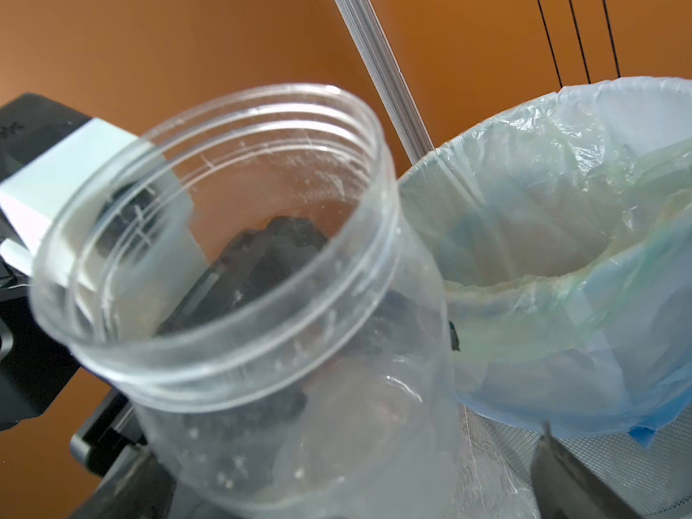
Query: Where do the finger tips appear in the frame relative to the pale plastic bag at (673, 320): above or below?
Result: Below.
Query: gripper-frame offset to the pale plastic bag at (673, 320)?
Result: 16.6 cm to the right, 3.6 cm down and 9.9 cm forward.
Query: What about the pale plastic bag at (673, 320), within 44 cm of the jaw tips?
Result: Yes.
